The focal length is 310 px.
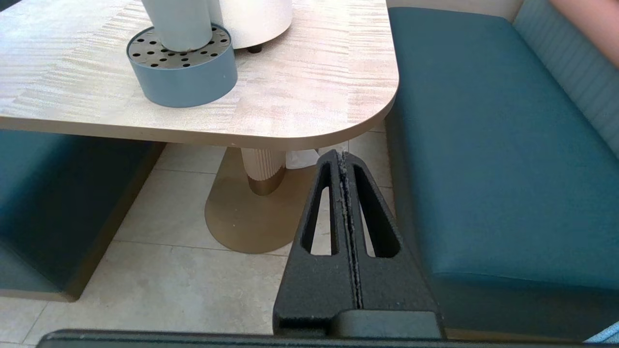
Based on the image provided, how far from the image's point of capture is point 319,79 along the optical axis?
413 millimetres

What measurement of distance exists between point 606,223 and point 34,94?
1.02 metres

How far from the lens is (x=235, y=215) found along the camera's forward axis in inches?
46.00

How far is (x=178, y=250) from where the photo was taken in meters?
1.07

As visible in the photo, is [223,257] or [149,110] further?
[223,257]

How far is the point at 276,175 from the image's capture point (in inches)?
47.03

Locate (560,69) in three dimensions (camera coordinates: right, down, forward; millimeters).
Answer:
(823, -351, 1010)

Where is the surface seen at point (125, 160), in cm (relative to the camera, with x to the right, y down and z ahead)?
(-64.7, -5.4, 107.6)

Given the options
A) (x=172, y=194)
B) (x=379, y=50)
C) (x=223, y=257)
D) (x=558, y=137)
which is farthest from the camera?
(x=172, y=194)

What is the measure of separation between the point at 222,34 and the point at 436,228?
53.5cm

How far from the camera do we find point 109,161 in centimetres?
98.7

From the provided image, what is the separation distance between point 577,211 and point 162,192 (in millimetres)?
1286

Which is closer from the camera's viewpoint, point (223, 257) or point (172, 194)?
point (223, 257)

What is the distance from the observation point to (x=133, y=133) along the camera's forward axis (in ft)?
1.16

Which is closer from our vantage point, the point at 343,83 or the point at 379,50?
the point at 343,83

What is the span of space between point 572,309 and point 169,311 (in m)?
1.03

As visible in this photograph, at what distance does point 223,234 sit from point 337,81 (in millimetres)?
856

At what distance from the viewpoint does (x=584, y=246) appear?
1.998ft

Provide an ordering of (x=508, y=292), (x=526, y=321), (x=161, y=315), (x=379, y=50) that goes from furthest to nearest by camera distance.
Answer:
1. (x=161, y=315)
2. (x=526, y=321)
3. (x=508, y=292)
4. (x=379, y=50)

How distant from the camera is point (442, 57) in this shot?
1.06m

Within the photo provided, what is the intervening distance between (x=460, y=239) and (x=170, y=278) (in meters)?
0.87

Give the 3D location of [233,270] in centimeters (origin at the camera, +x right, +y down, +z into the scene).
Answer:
(-25.6, 31.5, 103.5)

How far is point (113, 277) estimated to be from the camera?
1002mm
